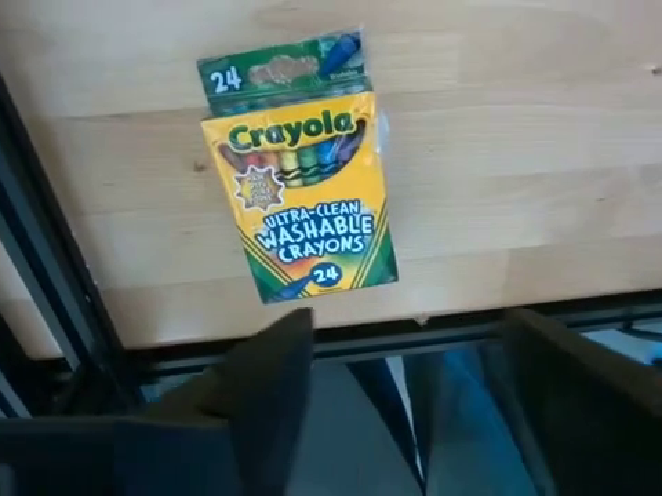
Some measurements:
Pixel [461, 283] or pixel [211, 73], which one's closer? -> Pixel [211, 73].
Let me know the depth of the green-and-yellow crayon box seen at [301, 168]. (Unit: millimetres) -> 190 mm.
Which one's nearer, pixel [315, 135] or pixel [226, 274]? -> Pixel [315, 135].
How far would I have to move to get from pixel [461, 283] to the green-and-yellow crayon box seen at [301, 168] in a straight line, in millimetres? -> 136 mm.
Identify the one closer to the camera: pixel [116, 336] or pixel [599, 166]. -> Pixel [599, 166].
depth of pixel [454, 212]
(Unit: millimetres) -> 246 mm.
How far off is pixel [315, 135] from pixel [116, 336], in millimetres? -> 178 mm.
